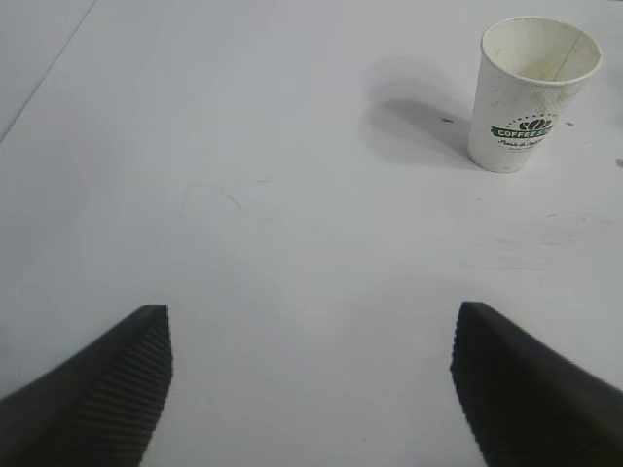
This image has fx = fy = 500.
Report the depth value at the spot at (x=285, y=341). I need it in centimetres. 36.3 cm
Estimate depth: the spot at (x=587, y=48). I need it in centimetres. 37.9 cm
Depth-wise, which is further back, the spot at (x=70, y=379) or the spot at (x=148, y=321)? The spot at (x=148, y=321)
